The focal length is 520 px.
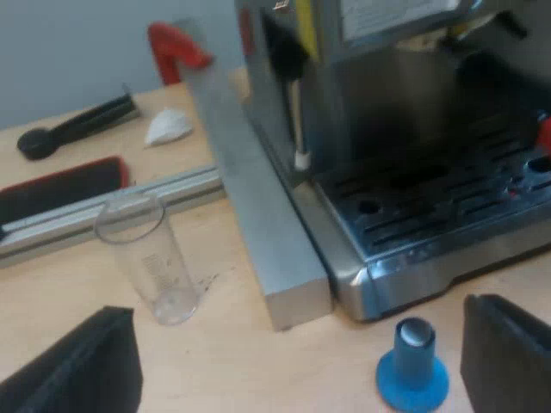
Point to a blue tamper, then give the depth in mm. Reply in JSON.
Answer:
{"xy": [414, 366], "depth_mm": 339}

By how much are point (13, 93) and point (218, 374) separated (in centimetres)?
57.0

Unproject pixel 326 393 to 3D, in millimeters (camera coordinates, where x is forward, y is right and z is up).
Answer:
(384, 32, -127)

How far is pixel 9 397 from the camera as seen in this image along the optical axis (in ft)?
0.26

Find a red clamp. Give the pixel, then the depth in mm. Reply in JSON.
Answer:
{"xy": [177, 48], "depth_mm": 668}

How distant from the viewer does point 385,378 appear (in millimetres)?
369

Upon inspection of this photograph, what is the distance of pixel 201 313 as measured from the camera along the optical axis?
1.483 ft

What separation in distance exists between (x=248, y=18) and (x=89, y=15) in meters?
0.39

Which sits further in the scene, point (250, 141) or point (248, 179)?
point (250, 141)

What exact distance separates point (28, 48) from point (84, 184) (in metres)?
0.28

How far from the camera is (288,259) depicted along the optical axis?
414 mm

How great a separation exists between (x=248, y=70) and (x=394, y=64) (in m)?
0.16

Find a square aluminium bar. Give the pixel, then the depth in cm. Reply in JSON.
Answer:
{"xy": [259, 189], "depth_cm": 47.7}

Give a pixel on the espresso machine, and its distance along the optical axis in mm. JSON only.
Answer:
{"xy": [414, 103], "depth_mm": 460}

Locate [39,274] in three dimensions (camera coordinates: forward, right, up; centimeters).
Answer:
(51.4, -23.8, -5.4)

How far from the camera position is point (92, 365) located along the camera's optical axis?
9.5cm

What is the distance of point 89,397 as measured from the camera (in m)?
0.09

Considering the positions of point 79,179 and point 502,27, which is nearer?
point 502,27

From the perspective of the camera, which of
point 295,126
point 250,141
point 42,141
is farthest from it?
point 42,141

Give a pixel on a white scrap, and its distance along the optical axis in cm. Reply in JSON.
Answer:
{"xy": [168, 128], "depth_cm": 62.2}

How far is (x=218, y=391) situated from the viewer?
39.8 centimetres

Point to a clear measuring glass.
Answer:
[151, 258]

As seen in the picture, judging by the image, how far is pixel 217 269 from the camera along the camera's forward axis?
48.6 centimetres
